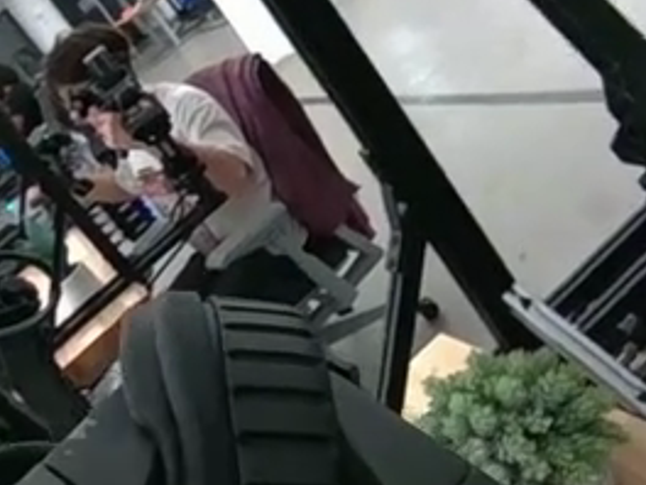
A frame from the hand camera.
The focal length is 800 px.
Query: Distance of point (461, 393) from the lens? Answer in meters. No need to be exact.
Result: 0.63 meters
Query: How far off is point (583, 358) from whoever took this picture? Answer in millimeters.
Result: 711 millimeters
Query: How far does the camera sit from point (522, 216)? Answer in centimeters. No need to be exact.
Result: 303 centimeters
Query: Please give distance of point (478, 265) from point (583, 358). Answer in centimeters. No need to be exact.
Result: 11 centimeters
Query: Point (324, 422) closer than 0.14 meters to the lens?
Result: yes
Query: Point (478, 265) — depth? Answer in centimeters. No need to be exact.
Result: 73 centimeters
